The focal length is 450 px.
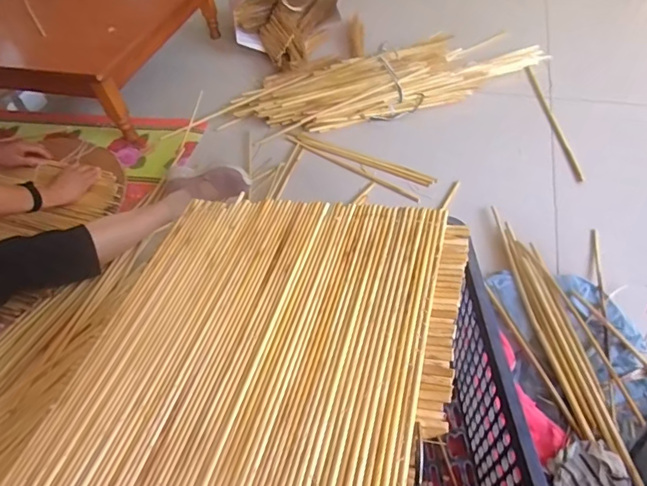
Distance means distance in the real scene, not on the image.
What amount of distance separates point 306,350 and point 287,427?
93mm

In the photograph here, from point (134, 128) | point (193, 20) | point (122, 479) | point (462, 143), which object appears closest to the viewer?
point (122, 479)

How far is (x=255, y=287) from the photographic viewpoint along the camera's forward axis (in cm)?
62.6

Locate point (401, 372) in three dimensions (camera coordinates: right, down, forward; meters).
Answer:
(0.086, 0.142, 0.494)

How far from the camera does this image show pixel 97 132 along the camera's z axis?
1423mm

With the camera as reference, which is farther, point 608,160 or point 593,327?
point 608,160

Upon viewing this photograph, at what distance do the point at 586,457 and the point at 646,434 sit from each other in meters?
0.13

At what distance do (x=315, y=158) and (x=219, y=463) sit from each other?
90.7cm

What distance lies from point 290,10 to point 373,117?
2.098 ft

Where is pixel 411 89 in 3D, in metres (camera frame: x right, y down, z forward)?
(0.262, -0.453, 1.326)

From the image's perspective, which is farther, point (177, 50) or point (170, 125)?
point (177, 50)

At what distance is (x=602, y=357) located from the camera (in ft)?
2.60

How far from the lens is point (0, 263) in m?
0.96

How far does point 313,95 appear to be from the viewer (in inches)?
53.11

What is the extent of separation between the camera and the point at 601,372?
78.5 cm

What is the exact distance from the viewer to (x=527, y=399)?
780 millimetres

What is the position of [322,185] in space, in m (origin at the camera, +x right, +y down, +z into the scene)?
(-0.002, -0.149, 1.178)

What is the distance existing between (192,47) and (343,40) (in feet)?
2.05

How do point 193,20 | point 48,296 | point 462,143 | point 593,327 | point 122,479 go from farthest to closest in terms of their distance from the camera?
point 193,20 > point 462,143 > point 48,296 > point 593,327 > point 122,479

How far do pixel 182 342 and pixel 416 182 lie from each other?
78.1cm

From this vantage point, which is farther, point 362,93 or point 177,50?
point 177,50

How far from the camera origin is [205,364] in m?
0.56

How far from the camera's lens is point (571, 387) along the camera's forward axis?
0.76 meters
